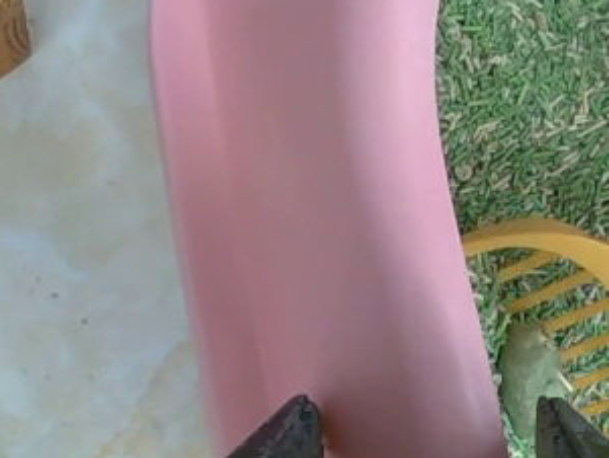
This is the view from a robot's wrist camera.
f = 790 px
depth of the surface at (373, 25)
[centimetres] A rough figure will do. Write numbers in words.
Fourteen centimetres.
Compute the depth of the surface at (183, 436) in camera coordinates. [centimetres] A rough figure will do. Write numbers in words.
Twenty-five centimetres.
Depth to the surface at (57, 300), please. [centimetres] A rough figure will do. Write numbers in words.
Twenty-four centimetres.
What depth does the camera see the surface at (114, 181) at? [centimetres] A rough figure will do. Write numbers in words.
Twenty-five centimetres.
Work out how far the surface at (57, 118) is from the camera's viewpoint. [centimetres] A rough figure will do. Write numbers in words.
Twenty-five centimetres.
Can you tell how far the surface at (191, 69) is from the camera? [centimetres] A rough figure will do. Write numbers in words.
Twenty centimetres.
